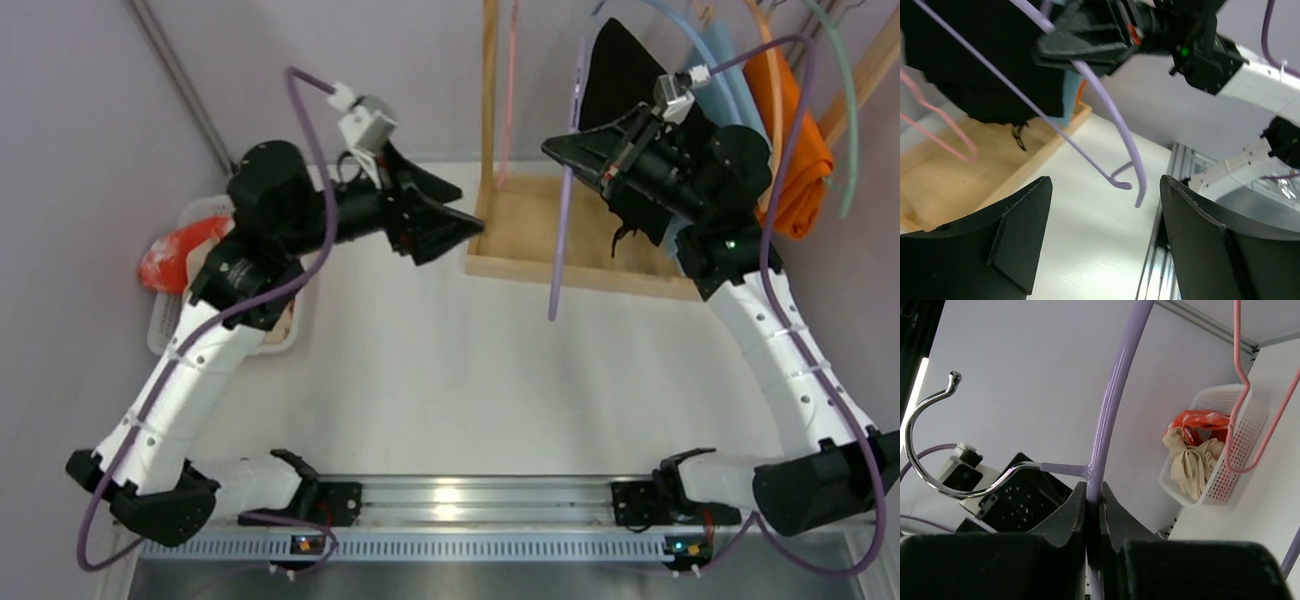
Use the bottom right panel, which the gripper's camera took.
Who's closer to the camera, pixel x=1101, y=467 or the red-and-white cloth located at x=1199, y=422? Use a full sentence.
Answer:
Pixel x=1101, y=467 and the red-and-white cloth located at x=1199, y=422 differ in depth, and the closer of them is pixel x=1101, y=467.
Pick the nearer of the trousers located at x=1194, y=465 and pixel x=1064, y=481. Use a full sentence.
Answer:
Out of the trousers located at x=1194, y=465 and pixel x=1064, y=481, closest to the camera is the trousers located at x=1194, y=465.
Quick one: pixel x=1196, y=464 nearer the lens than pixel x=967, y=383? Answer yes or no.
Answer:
yes
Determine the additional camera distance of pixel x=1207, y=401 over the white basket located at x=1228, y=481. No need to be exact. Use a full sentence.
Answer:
With the white basket located at x=1228, y=481 set to zero depth, pixel x=1207, y=401 sits at 141 mm.
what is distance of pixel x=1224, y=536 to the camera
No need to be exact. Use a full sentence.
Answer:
In camera coordinates, pixel x=1224, y=536 has a depth of 634 mm.
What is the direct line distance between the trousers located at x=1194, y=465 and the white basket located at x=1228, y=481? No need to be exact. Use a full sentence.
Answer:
Measured in 3D, the distance from the trousers located at x=1194, y=465 to the white basket located at x=1228, y=481 is 106 mm.
